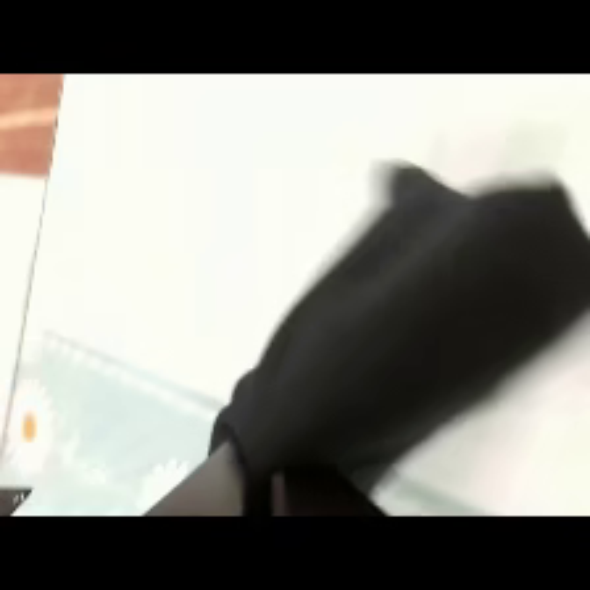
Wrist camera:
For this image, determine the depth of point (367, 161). That's 0.446 meters.
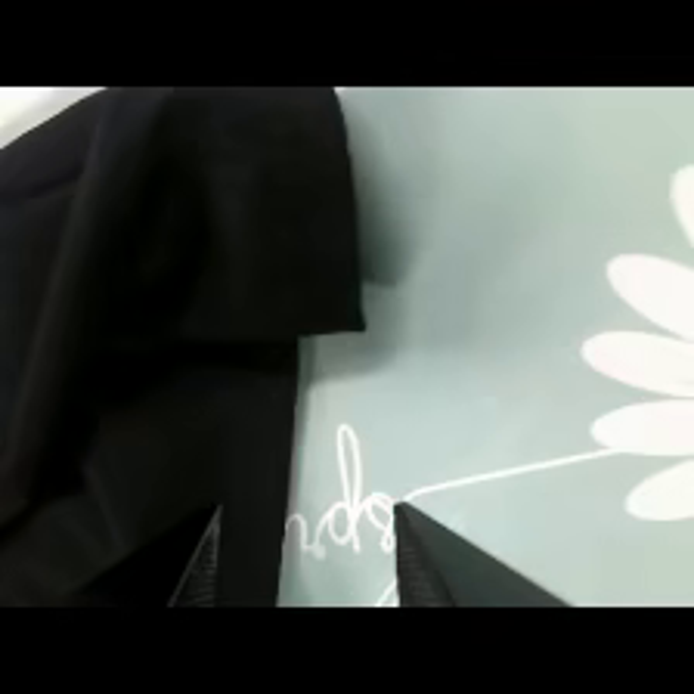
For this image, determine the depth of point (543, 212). That's 0.181 meters.
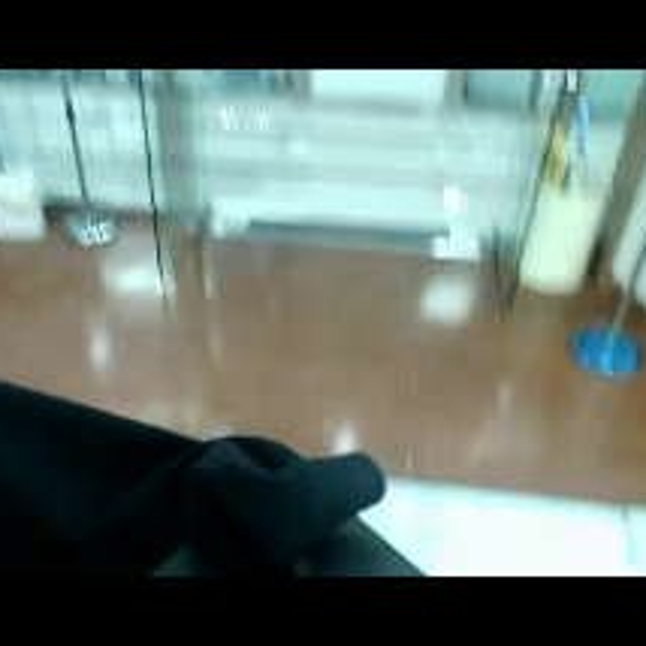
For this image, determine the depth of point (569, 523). That's 0.826 meters.
